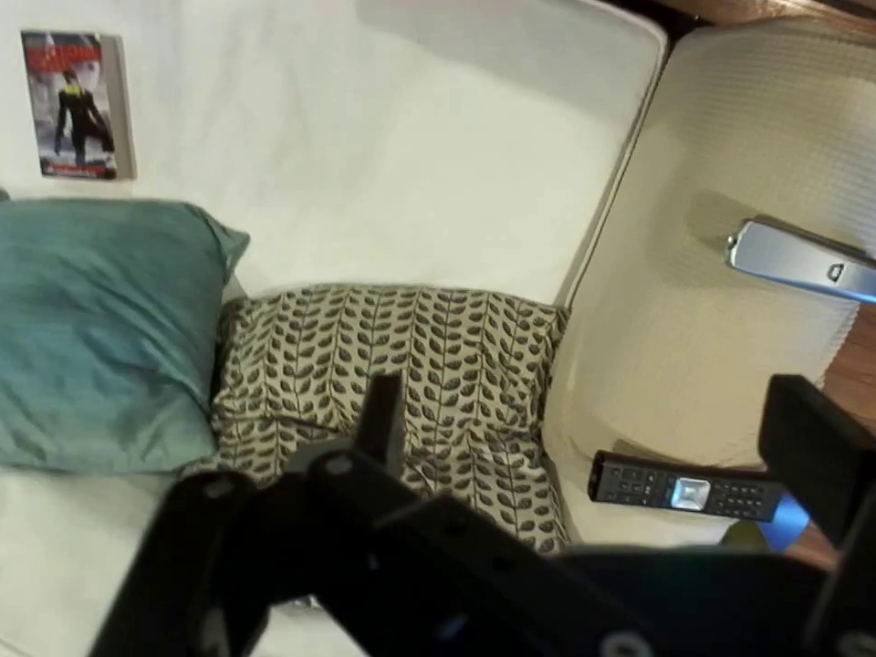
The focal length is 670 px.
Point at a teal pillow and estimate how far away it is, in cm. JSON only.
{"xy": [65, 338], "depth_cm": 72.7}
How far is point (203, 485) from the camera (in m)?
0.106
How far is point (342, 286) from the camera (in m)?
0.857
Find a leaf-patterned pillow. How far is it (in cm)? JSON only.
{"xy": [413, 356], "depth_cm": 76.4}
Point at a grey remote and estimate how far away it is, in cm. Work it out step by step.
Location: (811, 263)
Edge pixels: (804, 289), (820, 237)
Size in the image = sqrt((820 - 804)^2 + (289 - 237)^2) = 54 px
Real size ≈ 4.7 cm
Depth = focal length * real size / size in the image = 670 * 4.7 / 54 = 58.3 cm
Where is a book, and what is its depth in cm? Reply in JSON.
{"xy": [73, 105], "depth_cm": 82.1}
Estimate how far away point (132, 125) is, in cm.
83.3
